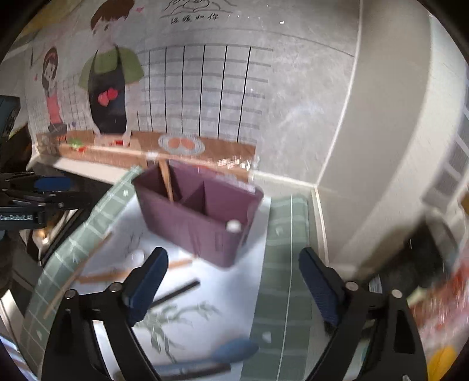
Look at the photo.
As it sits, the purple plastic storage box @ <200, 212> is 0.10 m tall.
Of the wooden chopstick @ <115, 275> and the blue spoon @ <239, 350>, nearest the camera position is the blue spoon.
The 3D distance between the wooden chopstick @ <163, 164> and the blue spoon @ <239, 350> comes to 0.31 m.
